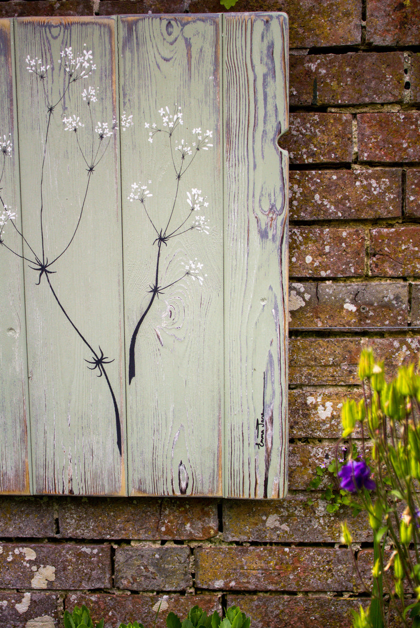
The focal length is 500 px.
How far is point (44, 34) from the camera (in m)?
0.64
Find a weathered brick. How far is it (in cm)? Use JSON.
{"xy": [274, 569], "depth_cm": 69.1}
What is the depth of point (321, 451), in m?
0.69
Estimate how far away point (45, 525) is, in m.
0.71
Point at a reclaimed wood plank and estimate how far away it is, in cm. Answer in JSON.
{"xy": [256, 254], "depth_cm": 64.0}
